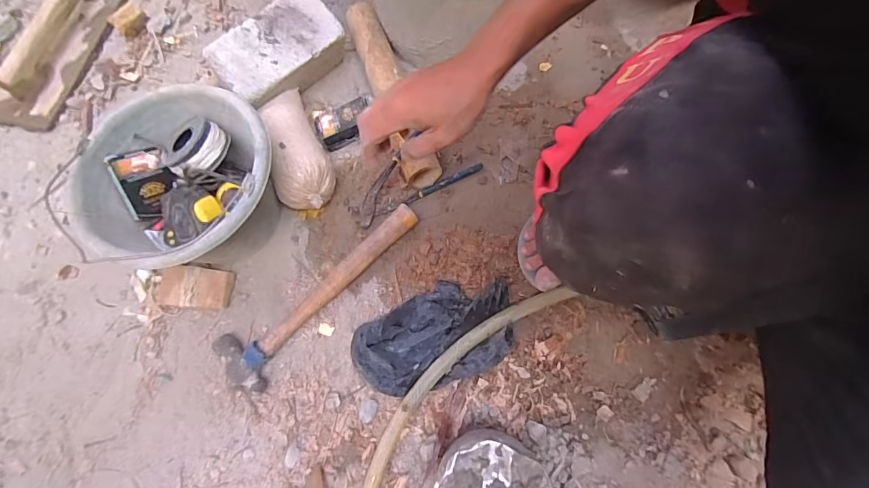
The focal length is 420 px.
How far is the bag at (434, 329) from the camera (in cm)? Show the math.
Endpoints: (350, 350), (509, 305)
Actual size ≈ 22.4 cm
Size in the image = √((509 − 350)² + (350 − 305)²) = 165 px
Distance from the camera = focal length × actual size / size in the image = 420 × 22.4 / 165 = 57.0 cm
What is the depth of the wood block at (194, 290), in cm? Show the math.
Endpoints: (156, 284), (232, 290)
Actual size ≈ 11.4 cm
Size in the image = √((232 − 156)² + (290 − 284)²) = 76 px
Distance from the camera = focal length × actual size / size in the image = 420 × 11.4 / 76 = 63.0 cm
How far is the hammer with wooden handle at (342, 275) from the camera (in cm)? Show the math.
Endpoints: (222, 364), (418, 220)
Actual size ≈ 35.4 cm
Size in the image = √((418 − 222)² + (364 − 220)²) = 243 px
Distance from the camera = focal length × actual size / size in the image = 420 × 35.4 / 243 = 61.2 cm
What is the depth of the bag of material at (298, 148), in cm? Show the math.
Endpoints: (277, 95), (316, 209)
Actual size ≈ 18.9 cm
Size in the image = √((316 − 277)² + (209 − 95)²) = 120 px
Distance from the camera = focal length × actual size / size in the image = 420 × 18.9 / 120 = 66.1 cm
